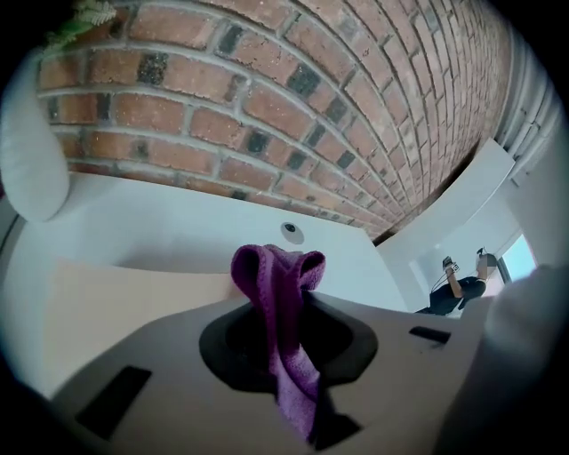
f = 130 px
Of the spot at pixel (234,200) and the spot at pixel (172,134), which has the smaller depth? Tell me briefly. Looks like the spot at pixel (172,134).
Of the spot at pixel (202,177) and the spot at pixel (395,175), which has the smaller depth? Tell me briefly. Looks like the spot at pixel (202,177).
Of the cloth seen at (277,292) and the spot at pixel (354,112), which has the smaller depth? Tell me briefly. Looks like the cloth seen at (277,292).
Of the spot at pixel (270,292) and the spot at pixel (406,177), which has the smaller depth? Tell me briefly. Looks like the spot at pixel (270,292).
